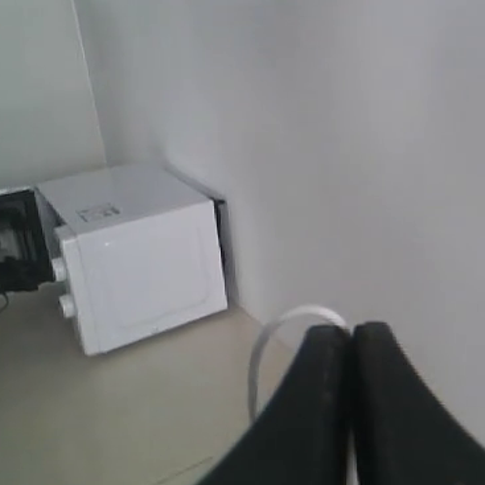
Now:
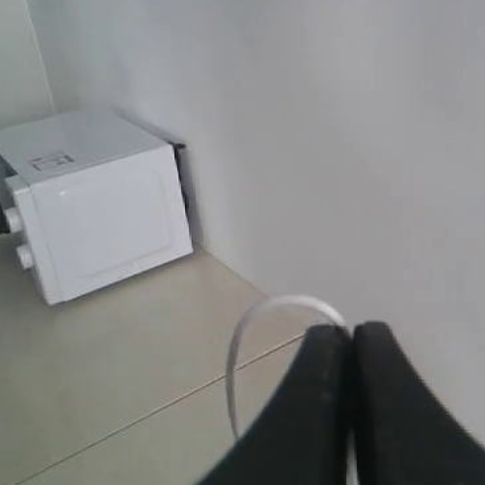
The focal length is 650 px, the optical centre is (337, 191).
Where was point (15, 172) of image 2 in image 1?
[64, 222]
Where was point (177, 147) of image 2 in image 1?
[218, 202]
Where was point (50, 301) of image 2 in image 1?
[88, 352]
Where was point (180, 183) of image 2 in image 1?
[218, 238]
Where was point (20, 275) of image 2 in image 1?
[63, 326]
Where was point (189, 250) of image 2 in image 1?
[224, 306]
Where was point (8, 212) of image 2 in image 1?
[55, 261]
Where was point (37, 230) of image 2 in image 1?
[80, 280]
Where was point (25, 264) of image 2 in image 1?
[67, 314]
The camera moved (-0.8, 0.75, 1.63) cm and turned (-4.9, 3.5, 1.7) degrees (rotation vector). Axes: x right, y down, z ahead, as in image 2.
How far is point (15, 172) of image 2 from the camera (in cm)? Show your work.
Match in image 1: (64, 222)
Lens distortion: small
Corrected for the turn = (64, 222) rotated by (4.9, -3.5, -1.7) degrees = (17, 175)
Shift in y = 175 - 172 = 3 px, too small to triangulate
Estimated depth ≈ 124.0 cm
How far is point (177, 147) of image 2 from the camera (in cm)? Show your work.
Match in image 1: (218, 202)
Lens distortion: small
Corrected for the turn = (218, 202) rotated by (4.9, -3.5, -1.7) degrees = (176, 150)
Shift in y = 150 - 147 = 3 px, too small to triangulate
Estimated depth ≈ 131.4 cm
